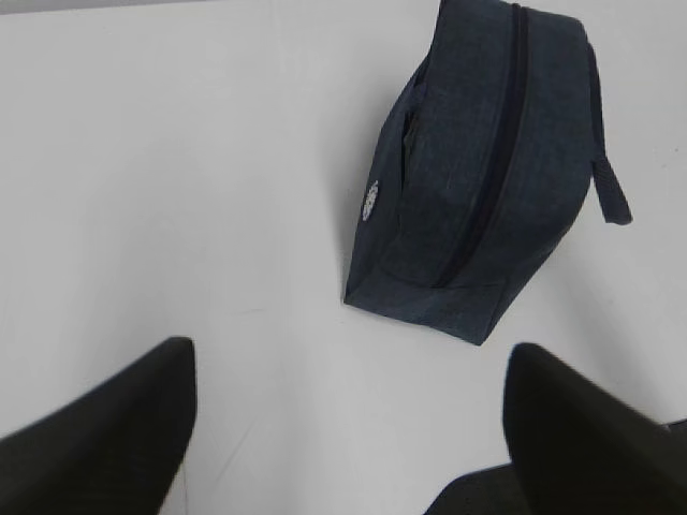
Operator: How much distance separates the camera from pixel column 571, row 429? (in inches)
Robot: 3.5 inches
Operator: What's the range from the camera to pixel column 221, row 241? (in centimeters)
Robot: 48.3 centimeters
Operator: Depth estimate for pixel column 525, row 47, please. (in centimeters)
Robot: 34.1 centimeters
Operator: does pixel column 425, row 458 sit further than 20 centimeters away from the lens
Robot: Yes
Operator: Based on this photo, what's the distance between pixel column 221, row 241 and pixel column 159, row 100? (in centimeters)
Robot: 19.0 centimeters
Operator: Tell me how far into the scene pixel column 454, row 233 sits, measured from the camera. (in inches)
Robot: 13.0 inches
